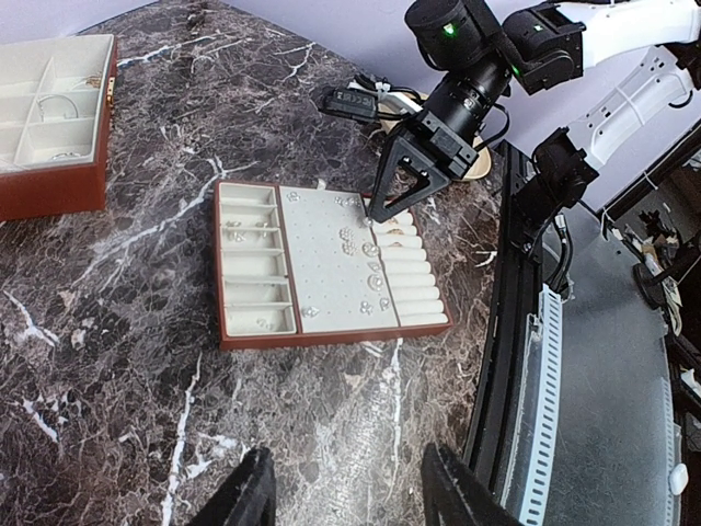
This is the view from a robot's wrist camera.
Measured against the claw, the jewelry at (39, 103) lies left.
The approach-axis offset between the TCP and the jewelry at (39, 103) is 26cm.
